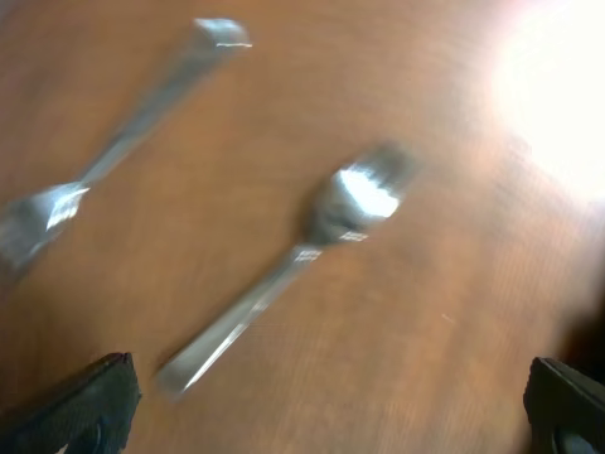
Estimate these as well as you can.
Right now, the fork at [29, 225] is 21.4cm from the gripper tips.
The axial distance from the jaws to the spoon at [359, 199] is 13.1cm.
The left-right offset of the spoon at [359, 199] with respect to the end effector is 1.7cm to the right.
